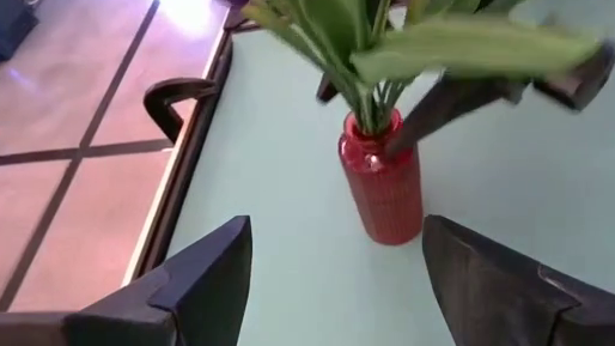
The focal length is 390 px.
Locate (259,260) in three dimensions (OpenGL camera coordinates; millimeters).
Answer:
(-44, -79, -351)

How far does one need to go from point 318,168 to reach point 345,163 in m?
0.138

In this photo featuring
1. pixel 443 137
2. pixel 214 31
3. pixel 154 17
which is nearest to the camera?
pixel 443 137

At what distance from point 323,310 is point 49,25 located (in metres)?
3.439

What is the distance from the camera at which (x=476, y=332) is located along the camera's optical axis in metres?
0.080

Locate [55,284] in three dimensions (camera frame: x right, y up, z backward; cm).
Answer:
(-97.4, -43.0, -147.4)

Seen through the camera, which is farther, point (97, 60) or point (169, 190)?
point (97, 60)

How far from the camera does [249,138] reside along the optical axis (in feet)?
1.437

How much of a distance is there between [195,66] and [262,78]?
1701 mm

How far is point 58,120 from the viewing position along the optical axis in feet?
6.953

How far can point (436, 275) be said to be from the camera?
0.098m

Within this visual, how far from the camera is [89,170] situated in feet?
5.899

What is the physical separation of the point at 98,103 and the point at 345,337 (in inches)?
87.12

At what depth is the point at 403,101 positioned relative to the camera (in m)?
0.404

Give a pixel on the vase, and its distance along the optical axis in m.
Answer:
(385, 182), 0.252 m

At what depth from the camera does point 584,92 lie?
0.560ft

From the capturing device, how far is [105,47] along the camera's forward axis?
2.437m

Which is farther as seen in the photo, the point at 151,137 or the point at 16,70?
the point at 16,70
